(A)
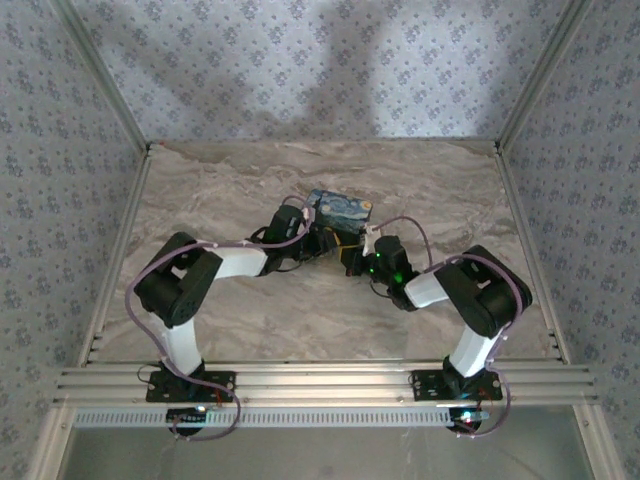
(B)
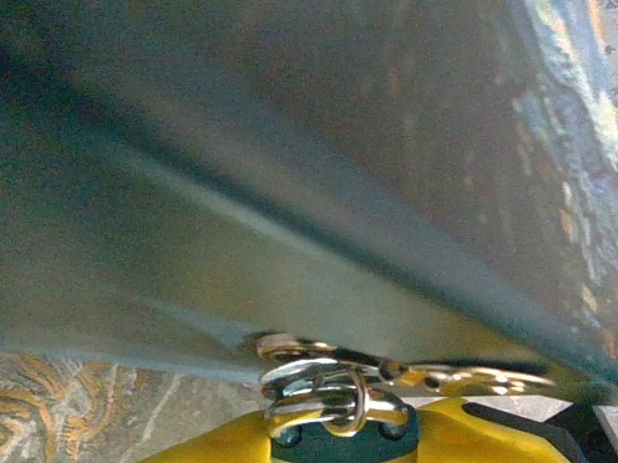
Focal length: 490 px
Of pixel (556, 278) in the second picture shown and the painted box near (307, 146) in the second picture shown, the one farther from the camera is pixel (556, 278) in the second picture shown.
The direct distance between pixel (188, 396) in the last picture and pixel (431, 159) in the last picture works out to eleven centimetres.
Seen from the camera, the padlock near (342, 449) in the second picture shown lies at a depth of eight centimetres.
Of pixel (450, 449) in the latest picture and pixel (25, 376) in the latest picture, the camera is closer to pixel (450, 449) in the latest picture.
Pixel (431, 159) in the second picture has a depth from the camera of five centimetres.
